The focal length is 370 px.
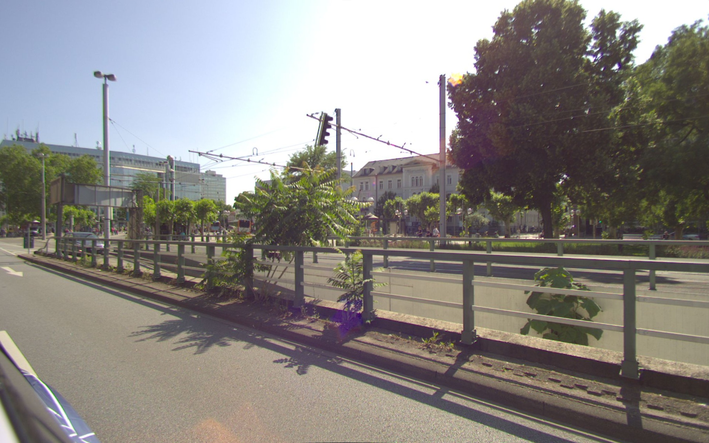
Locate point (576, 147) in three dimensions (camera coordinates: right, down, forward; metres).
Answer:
(11.28, -3.51, 18.26)

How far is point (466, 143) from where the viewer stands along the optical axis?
2340 cm

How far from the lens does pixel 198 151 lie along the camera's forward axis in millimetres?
19548

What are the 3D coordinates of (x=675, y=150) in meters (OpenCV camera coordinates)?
(23.42, -4.83, 26.44)

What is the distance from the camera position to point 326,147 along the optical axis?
63268 millimetres

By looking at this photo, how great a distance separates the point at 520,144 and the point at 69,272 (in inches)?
810

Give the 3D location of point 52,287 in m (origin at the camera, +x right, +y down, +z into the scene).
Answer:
(-7.30, 1.62, 9.08)

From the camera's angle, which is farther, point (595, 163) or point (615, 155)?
point (615, 155)

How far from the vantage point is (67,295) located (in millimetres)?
7911

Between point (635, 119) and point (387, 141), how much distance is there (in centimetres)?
1424

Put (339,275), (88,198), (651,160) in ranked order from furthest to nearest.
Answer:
1. (651,160)
2. (88,198)
3. (339,275)

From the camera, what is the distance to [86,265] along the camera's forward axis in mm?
13757

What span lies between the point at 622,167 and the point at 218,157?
69.4ft

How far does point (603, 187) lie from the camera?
22.5m

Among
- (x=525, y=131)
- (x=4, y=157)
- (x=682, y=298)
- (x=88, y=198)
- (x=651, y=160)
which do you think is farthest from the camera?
(x=4, y=157)

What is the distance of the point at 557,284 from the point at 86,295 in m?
9.99

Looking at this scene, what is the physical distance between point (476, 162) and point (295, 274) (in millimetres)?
14985

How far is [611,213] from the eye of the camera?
39213 millimetres

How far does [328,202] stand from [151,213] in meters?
43.9

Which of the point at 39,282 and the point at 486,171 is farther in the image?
the point at 486,171

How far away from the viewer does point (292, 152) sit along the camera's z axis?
202ft

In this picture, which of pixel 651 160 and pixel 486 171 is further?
pixel 651 160

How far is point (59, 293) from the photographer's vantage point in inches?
329
